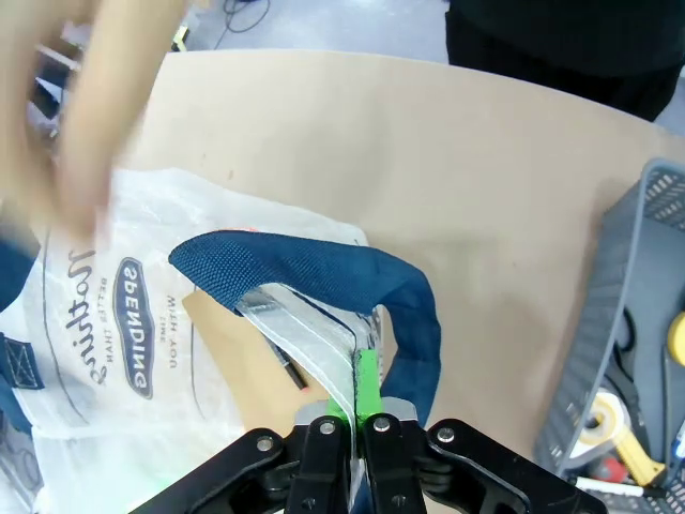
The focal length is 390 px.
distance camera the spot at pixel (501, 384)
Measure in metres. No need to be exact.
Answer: Around 0.32 metres
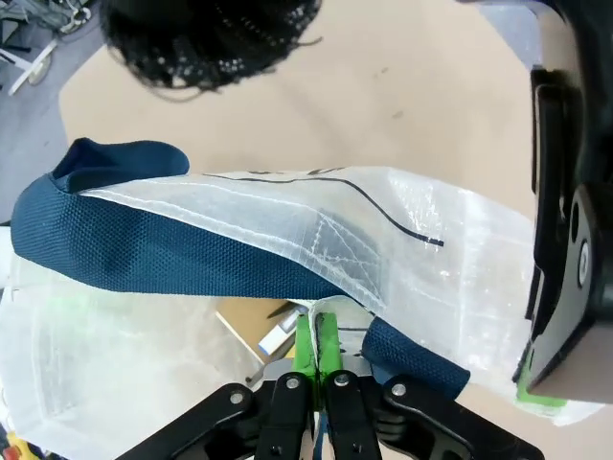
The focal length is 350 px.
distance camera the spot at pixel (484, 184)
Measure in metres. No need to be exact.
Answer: Around 0.36 metres
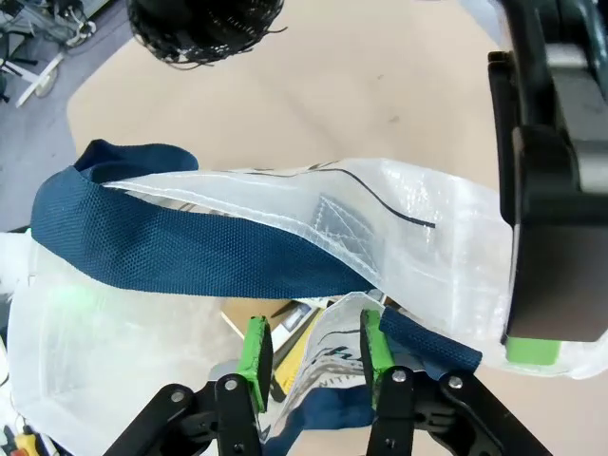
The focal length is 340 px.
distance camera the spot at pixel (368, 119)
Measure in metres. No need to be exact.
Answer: Around 0.40 metres
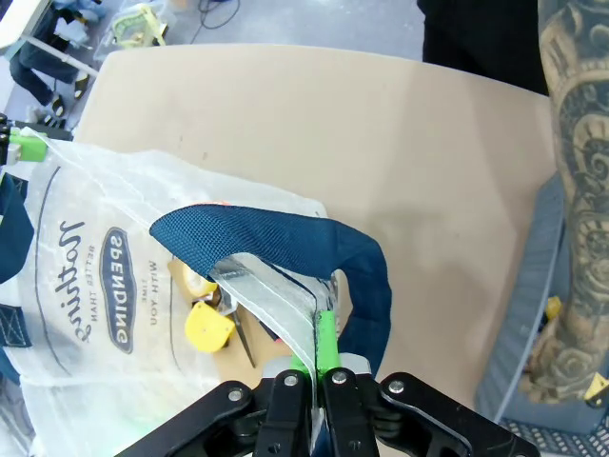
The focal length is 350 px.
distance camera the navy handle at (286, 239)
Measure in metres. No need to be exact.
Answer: Around 0.14 metres
